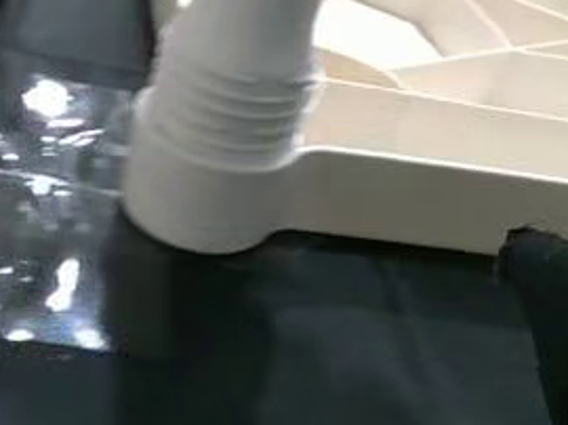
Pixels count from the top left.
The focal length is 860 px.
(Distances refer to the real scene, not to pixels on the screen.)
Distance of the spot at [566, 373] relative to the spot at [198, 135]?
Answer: 16.9cm
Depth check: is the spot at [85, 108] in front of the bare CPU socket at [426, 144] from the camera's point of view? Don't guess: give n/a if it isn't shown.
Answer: n/a
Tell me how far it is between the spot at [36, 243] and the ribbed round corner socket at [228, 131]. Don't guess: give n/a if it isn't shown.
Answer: 6.6cm
